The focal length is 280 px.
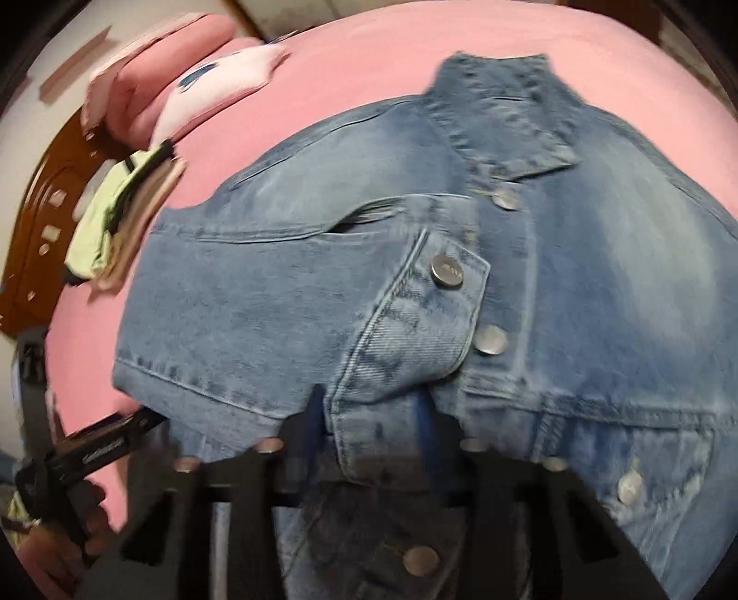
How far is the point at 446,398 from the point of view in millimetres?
108

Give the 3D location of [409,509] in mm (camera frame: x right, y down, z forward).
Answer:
(16, 82, 97)

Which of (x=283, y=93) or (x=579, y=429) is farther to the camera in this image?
(x=283, y=93)

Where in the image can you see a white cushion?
(221, 83)

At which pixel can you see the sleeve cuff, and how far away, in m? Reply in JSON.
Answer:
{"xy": [415, 333], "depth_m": 0.106}

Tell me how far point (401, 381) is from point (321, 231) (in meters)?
0.095

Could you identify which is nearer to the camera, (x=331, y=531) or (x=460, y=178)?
(x=331, y=531)

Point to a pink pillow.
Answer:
[152, 93]

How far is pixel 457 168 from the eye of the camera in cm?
15.8

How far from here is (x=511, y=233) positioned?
13.7cm

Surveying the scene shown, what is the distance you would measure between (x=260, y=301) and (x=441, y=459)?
11.6 cm

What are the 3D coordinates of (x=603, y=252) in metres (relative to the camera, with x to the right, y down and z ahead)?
(0.134, -0.037, 0.116)

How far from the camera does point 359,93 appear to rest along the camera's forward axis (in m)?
0.293

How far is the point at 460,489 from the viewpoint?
0.194ft

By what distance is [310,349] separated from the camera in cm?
12.2

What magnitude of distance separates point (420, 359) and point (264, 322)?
3.15 inches

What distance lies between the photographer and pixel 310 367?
0.387 ft

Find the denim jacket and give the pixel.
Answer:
(461,286)

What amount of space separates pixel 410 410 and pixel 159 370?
14.7 cm

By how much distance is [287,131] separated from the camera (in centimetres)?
31.2
